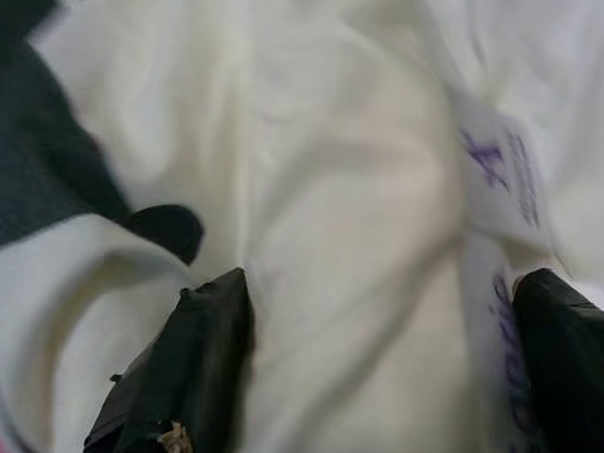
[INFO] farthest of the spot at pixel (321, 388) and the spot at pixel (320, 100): spot at pixel (320, 100)
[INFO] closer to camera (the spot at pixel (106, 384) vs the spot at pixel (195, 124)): spot at pixel (106, 384)
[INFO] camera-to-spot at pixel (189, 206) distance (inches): 5
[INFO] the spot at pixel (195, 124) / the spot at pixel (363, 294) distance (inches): 3
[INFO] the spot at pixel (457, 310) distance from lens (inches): 3
